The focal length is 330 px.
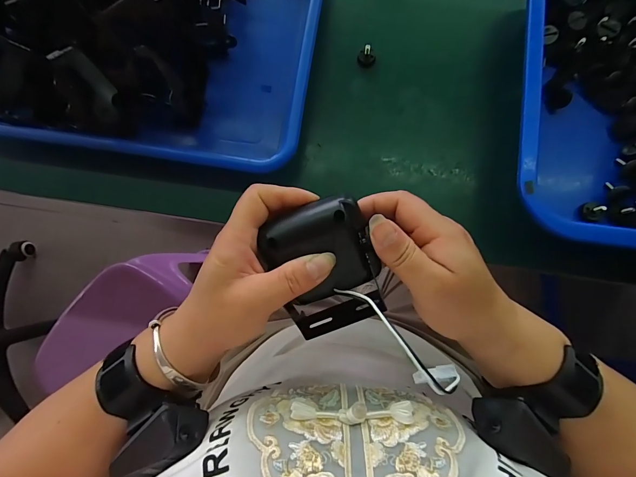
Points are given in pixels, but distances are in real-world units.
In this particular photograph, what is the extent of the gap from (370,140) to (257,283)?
177 mm

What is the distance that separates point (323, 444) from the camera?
19.2cm

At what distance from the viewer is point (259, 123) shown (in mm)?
305

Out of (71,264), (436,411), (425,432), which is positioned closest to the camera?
(425,432)

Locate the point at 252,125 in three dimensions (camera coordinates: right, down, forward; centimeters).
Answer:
(-6.0, -10.4, 30.3)

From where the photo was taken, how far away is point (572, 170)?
28.4cm

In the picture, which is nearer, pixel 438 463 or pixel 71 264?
pixel 438 463

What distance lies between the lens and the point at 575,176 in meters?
0.28

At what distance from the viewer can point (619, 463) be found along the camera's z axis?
0.715 feet

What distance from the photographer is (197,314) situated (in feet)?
0.67

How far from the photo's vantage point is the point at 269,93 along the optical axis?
30.6 cm

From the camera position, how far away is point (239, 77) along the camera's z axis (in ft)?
1.02

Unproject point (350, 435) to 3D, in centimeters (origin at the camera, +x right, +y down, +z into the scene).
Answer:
(2.0, 12.1, 20.2)

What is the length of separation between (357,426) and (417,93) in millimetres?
277

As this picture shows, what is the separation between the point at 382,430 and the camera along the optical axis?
203 mm

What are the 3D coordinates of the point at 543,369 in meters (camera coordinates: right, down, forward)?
(0.142, 0.082, 0.207)

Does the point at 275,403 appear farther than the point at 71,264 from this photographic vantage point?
No

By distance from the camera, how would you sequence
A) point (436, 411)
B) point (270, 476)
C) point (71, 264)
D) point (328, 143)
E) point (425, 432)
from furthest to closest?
point (71, 264), point (328, 143), point (436, 411), point (425, 432), point (270, 476)

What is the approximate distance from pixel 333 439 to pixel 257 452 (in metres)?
0.04

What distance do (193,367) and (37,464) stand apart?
0.12m

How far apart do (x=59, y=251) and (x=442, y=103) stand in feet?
4.43

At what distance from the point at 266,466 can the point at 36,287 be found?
128.8 cm

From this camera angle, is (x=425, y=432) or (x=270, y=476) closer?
(x=270, y=476)
